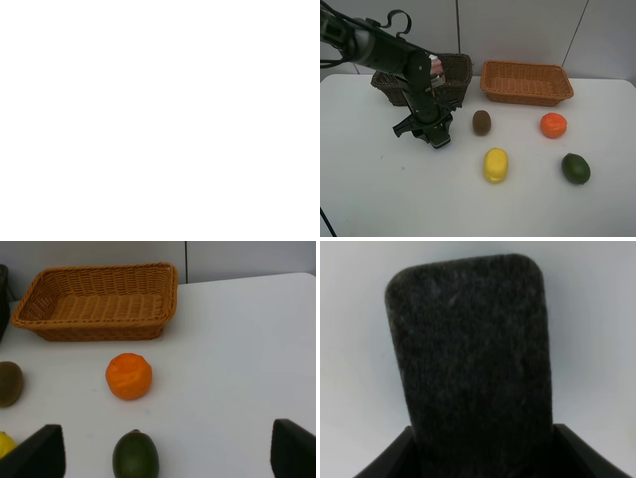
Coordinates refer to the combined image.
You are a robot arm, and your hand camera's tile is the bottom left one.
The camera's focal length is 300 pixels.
Q1. How far are you from the kiwi located at (9, 383)? Measure from the fingertips. A rough figure will do.
A1. around 42 centimetres

